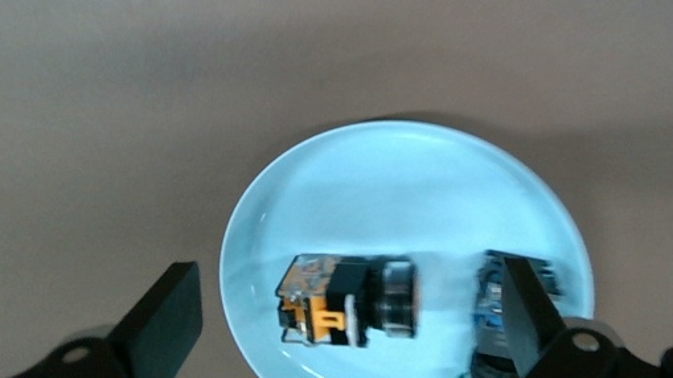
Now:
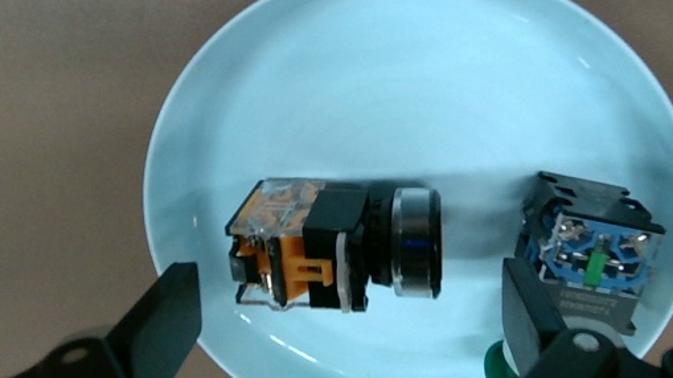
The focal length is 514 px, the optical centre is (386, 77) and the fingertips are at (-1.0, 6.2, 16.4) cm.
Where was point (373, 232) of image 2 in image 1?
[371, 293]
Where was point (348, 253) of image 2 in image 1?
[354, 307]
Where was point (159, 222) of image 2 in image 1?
[229, 285]
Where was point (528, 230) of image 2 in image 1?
[479, 290]
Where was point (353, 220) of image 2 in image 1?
[358, 285]
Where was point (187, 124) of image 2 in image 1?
[249, 219]
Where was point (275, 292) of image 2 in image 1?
[307, 334]
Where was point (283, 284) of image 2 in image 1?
[312, 329]
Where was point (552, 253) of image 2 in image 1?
[489, 308]
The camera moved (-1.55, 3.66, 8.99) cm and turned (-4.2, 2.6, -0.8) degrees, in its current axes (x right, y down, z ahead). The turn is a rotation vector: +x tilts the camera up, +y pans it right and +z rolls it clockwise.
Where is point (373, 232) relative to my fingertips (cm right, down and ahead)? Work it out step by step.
Same point in image 1: (371, 293)
Lens distortion: small
With the camera's turn undone = (371, 293) rotated by (4.2, -2.6, 0.8) degrees = (346, 250)
Parallax in x = 346 − 373 = -27 px
Pixels from centre = 346 − 386 = -40 px
Depth = (focal length × move right − pixels from centre × move ahead) ÷ parallax = (514 × (-1.55) − (-40) × 8.99) ÷ (-27) = (-796.7 − (-359.6)) ÷ (-27) = -437.1 ÷ (-27) = 16.2 cm
Right of the camera = (x − centre x) × depth ÷ focal length = (373 − 386) × 16.2 ÷ 514 = -0.4 cm
Down from the camera = (y − centre y) × depth ÷ focal length = (232 − 77) × 16.2 ÷ 514 = 4.9 cm
Offset = (right, down, depth) − fingertips = (-0.4, 4.9, 16.2) − (-1.0, 6.2, 16.4) = (0.6, -1.3, -0.2) cm
Between the fingers? maybe
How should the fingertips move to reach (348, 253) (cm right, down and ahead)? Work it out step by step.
Same point in image 1: (354, 307)
Lens distortion: small
With the camera's turn undone = (354, 307) rotated by (4.2, -2.6, 0.8) degrees = (329, 263)
Parallax in x = 329 − 348 = -19 px
Pixels from centre = 329 − 386 = -57 px
Depth = (focal length × move right − pixels from centre × move ahead) ÷ parallax = (514 × (-1.55) − (-57) × 8.99) ÷ (-19) = (-796.7 − (-512.43)) ÷ (-19) = -284.27 ÷ (-19) = 15.0 cm
Right of the camera = (x − centre x) × depth ÷ focal length = (348 − 386) × 15.0 ÷ 514 = -1.1 cm
Down from the camera = (y − centre y) × depth ÷ focal length = (253 − 77) × 15.0 ÷ 514 = 5.1 cm
Offset = (right, down, depth) − fingertips = (-1.1, 5.1, 15.0) − (-1.0, 6.2, 16.4) = (-0.1, -1.1, -1.4) cm
Between the fingers? maybe
